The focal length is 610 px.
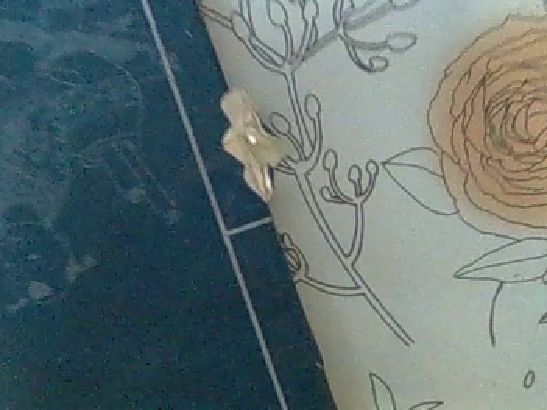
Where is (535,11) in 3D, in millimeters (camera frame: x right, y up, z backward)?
(46, 35, -117)

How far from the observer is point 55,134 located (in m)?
0.112

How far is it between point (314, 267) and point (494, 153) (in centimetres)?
3.9

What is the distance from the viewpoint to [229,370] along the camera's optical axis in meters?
0.114

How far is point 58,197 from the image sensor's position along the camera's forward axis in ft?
0.366

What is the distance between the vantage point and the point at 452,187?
0.387ft

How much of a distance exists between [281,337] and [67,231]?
0.045 metres

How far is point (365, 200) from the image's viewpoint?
0.388ft

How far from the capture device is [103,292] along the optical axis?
0.367 feet

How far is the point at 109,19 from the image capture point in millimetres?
114

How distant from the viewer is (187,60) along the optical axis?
11.5 cm

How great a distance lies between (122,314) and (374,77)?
0.213ft

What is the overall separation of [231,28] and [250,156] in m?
0.025

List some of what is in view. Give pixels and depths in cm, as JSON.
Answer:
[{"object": "flowered table", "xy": [499, 166], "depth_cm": 11.8}, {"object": "dark blue book", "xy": [0, 243], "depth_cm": 11.0}]

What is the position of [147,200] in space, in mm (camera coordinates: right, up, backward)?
(-24, 1, -113)
